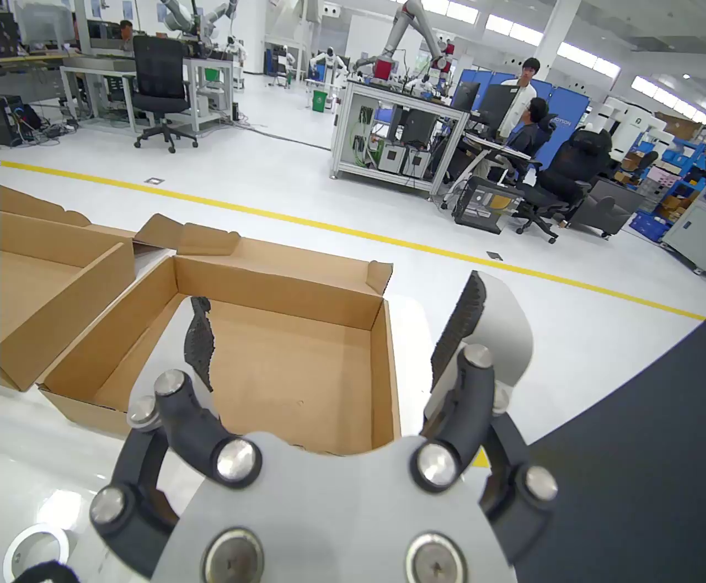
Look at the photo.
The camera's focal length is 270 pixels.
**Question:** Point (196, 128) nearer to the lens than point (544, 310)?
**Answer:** No

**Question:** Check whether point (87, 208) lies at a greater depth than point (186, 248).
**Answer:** Yes

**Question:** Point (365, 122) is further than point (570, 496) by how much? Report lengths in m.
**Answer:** By about 2.09 m.

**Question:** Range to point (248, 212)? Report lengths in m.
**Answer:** Roughly 1.94 m.

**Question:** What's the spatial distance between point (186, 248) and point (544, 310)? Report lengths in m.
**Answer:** 2.07 m or so.

